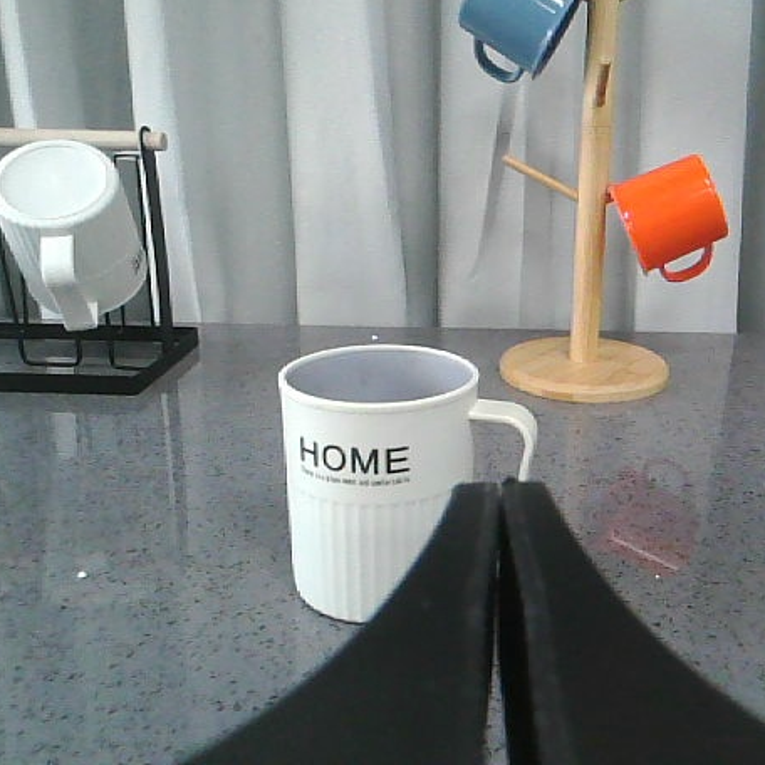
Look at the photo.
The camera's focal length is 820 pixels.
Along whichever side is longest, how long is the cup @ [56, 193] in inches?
~4.7 inches

